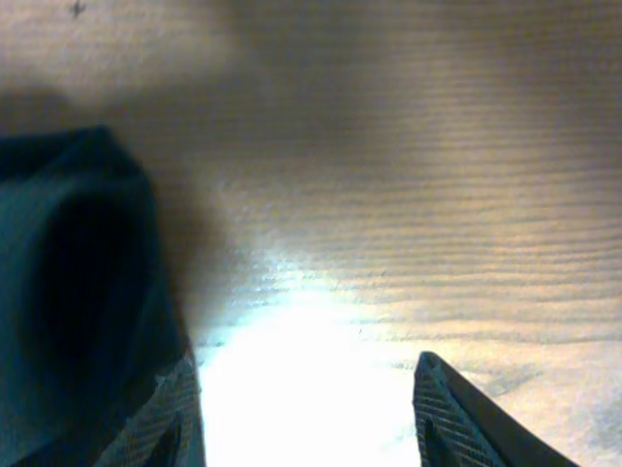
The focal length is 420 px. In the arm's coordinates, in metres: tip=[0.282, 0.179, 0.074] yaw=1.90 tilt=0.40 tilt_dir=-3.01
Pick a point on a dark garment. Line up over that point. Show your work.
Dark garment: at (39, 337)
Going straight down, the gripper lands at: (288, 306)
Error right in the image ~ -0.103 m
Error up in the image ~ -0.013 m
Image right, in the arm's axes = (cos(yaw), sin(yaw)) = (cos(1.90), sin(1.90)) = (-0.323, 0.946)
Image up, in the arm's axes = (-sin(yaw), cos(yaw)) = (-0.946, -0.323)
Move = error right * image right + error up * image up = -0.103 * (-0.323, 0.946) + (-0.013) * (-0.946, -0.323) = (0.046, -0.093) m
Target = tip + move = (0.282, 0.179) + (0.046, -0.093) = (0.328, 0.086) m
Length of the move = sqrt(0.046**2 + (-0.093)**2) = 0.104 m
Lined up before the move (within 0.02 m)? 0.104 >= 0.02, so no
